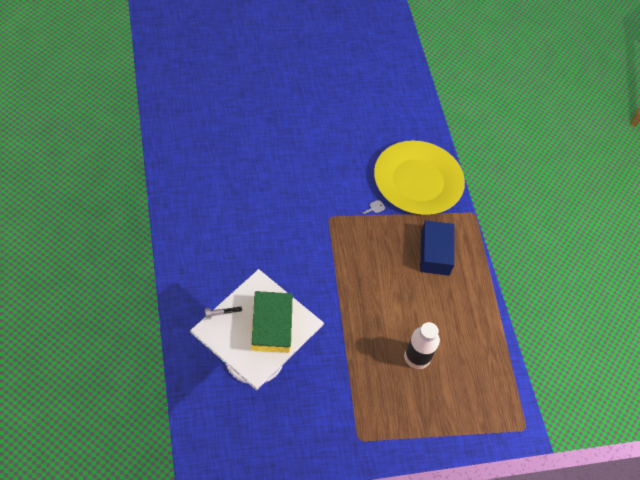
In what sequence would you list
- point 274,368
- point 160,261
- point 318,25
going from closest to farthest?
point 274,368, point 160,261, point 318,25

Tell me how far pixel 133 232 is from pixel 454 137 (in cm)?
111.4

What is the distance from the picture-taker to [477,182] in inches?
116.64

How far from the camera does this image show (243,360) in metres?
1.47

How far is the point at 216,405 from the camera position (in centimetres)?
154.7

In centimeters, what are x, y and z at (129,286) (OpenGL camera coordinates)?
(-54.9, -13.4, -261.7)

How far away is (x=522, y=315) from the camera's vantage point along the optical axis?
8.886ft

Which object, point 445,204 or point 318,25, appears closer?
point 445,204

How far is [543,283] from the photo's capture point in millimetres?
2778

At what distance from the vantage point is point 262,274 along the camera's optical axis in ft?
5.11

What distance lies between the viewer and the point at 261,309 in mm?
1490

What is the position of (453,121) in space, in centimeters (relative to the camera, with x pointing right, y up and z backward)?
(45.5, 40.4, -309.4)

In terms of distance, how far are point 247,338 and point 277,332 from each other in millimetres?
54

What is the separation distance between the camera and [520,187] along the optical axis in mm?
2971

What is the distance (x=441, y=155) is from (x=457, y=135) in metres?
1.21

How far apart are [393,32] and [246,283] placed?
2.694 feet

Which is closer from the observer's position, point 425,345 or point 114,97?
point 425,345
